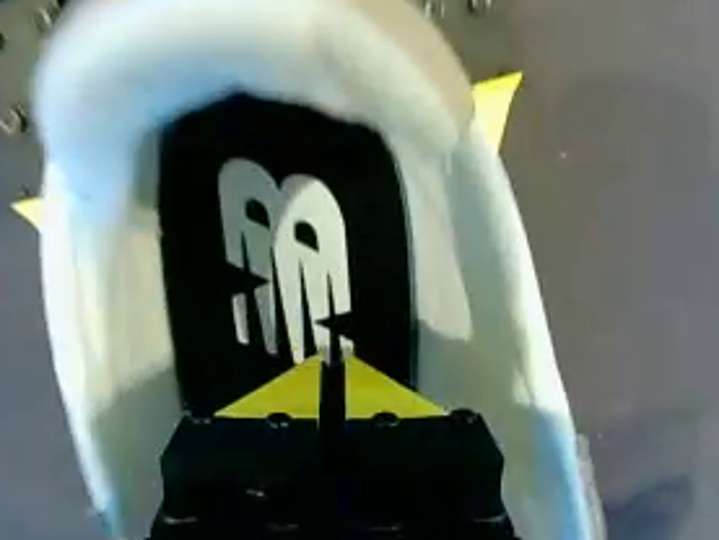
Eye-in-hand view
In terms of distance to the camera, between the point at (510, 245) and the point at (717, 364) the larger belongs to the point at (717, 364).
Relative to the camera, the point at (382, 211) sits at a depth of 123 mm.
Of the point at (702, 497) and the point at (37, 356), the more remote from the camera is the point at (702, 497).
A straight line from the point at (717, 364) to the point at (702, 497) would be 71 mm long.
